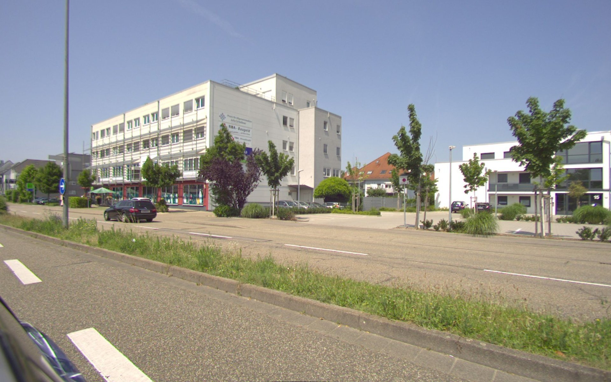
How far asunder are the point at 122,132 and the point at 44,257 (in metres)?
48.6

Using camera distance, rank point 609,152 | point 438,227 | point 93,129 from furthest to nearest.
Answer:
1. point 93,129
2. point 609,152
3. point 438,227

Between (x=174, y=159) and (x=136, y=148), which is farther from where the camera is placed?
(x=136, y=148)

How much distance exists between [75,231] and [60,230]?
47 centimetres

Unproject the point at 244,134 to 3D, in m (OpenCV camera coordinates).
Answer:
(-6.96, -6.65, 39.24)

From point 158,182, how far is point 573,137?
104ft

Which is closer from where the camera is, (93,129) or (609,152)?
(609,152)

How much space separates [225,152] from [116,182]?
31.2 m

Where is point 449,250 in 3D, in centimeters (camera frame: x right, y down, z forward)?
(470, 186, 1003)

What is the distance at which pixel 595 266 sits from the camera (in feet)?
24.9

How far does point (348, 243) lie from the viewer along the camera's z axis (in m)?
11.7

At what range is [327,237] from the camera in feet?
43.8

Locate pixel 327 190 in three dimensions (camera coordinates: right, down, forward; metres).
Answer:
(2.97, 0.08, 35.11)

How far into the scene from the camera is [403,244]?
460 inches

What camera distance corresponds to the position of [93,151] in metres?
57.9

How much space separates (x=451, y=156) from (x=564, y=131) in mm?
4039

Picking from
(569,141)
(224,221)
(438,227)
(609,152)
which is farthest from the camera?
(609,152)

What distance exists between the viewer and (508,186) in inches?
1609

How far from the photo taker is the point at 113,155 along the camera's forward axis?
2063 inches

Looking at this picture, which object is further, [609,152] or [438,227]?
[609,152]

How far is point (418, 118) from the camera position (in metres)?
15.0

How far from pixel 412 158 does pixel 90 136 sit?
62.2 m

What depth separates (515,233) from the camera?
47.1 ft
